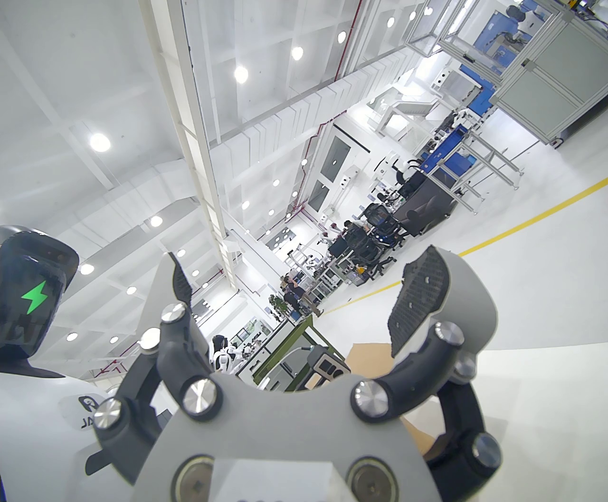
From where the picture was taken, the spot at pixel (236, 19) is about 10 feet away.
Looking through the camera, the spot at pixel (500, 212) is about 7 feet away.
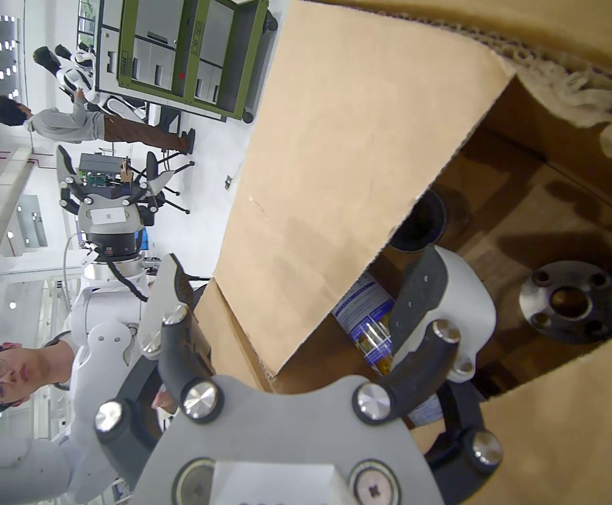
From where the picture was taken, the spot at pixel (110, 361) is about 1 foot away.
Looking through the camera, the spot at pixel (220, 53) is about 5 feet away.
